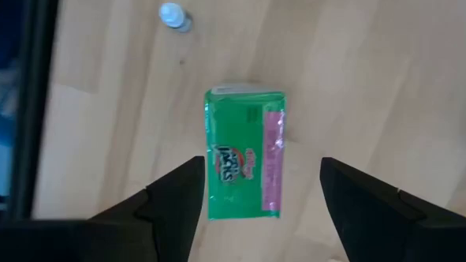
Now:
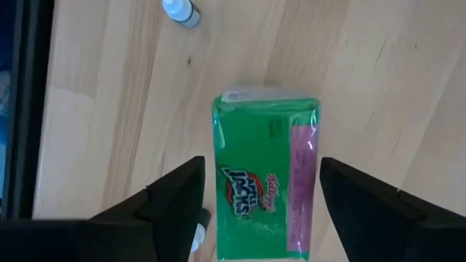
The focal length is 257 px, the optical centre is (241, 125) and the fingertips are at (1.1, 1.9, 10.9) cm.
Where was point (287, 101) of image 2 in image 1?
[261, 93]
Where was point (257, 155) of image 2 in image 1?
[238, 134]
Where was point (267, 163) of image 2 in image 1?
[246, 140]
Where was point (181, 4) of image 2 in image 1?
[176, 13]
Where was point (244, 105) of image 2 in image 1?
[229, 96]
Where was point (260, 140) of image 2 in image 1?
[241, 123]
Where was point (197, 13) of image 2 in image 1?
[190, 20]
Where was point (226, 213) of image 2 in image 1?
[215, 180]
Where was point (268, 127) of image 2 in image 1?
[247, 113]
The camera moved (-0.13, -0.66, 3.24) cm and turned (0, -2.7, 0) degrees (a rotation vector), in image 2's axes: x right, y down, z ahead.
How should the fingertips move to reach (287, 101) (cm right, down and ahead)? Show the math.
In image 1: (261, 93)
Lens distortion: small
Without the rotation = (261, 93) rotated by (0, 2.7, 0) degrees = (273, 93)
Parallax in x = 273 - 287 = -14 px
Pixels from centre = 273 - 241 = 32 px
Depth = (focal length × move right - pixels from centre × move ahead) / parallax = (257 × (-0.13) - 32 × 3.24) / (-14) = (-33.41 - 103.68) / (-14) = -137.09 / (-14) = 9.8 cm
Right of the camera = (x - centre x) × depth / focal length = (287 - 241) × 9.8 / 257 = 1.8 cm
Down from the camera = (y - centre y) × depth / focal length = (101 - 125) × 9.8 / 257 = -0.9 cm
Offset = (right, down, depth) - fingertips = (1.8, -0.9, 9.8) - (1.1, 1.9, 10.9) = (0.7, -2.8, -1.1) cm
Would the fingertips close on that exact spot? no
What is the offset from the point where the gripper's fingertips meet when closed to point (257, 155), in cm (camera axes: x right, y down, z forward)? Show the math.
In image 1: (238, 134)
Lens distortion: small
Without the rotation = (238, 134) rotated by (0, 2.7, 0) degrees = (250, 134)
Parallax in y = 134 - 155 = -21 px
Pixels from centre = 134 - 125 = 9 px
Depth = (focal length × move down - pixels from centre × move ahead) / parallax = (257 × (-0.66) - 9 × 3.24) / (-21) = (-169.62 - 29.16) / (-21) = -198.78 / (-21) = 9.5 cm
Right of the camera = (x - centre x) × depth / focal length = (257 - 241) × 9.5 / 257 = 0.6 cm
Down from the camera = (y - centre y) × depth / focal length = (155 - 125) × 9.5 / 257 = 1.1 cm
Offset = (right, down, depth) - fingertips = (0.6, 1.1, 9.5) - (1.1, 1.9, 10.9) = (-0.5, -0.8, -1.4) cm
Would the fingertips close on that exact spot? maybe
